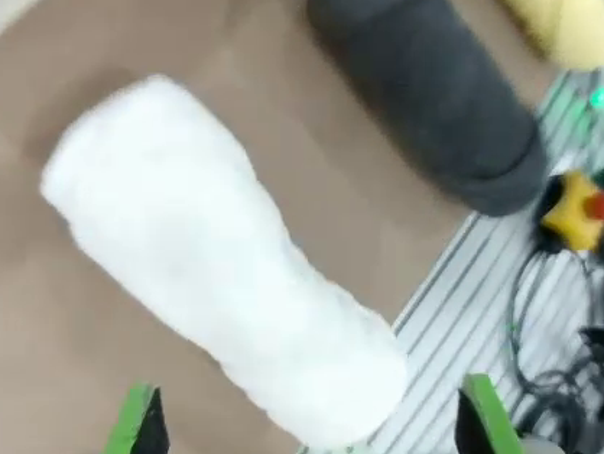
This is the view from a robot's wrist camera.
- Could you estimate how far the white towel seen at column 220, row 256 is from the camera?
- Estimated at 22.5 centimetres.
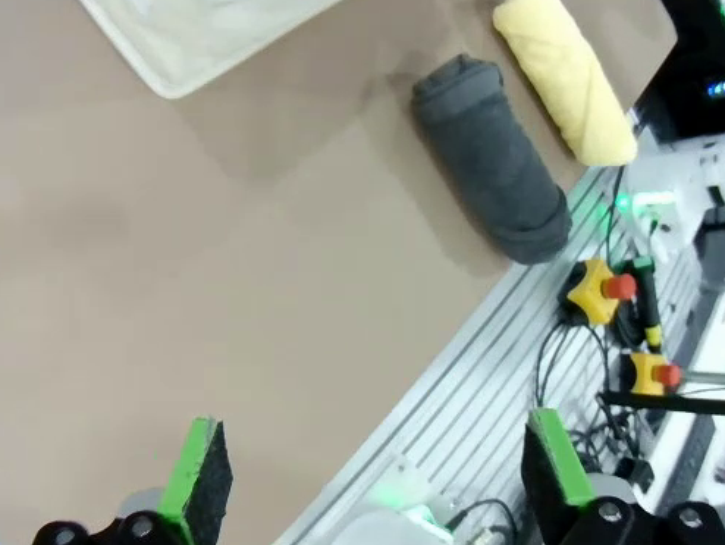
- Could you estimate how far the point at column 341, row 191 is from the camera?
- Estimated at 43.9 centimetres.
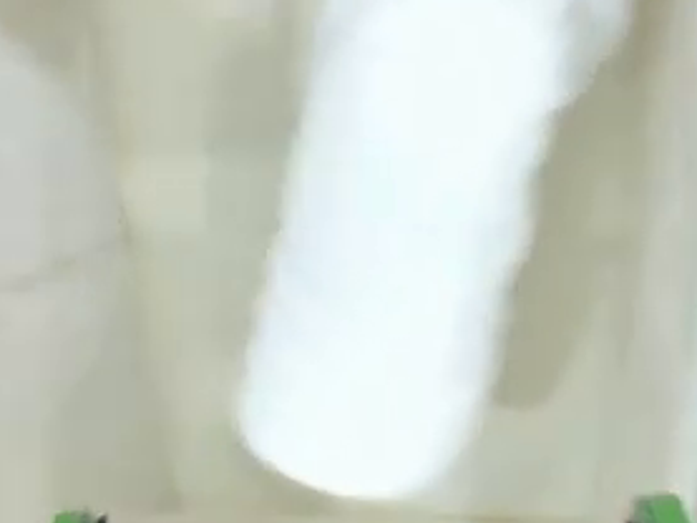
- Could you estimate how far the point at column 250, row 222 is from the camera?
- Estimated at 34.8 centimetres.
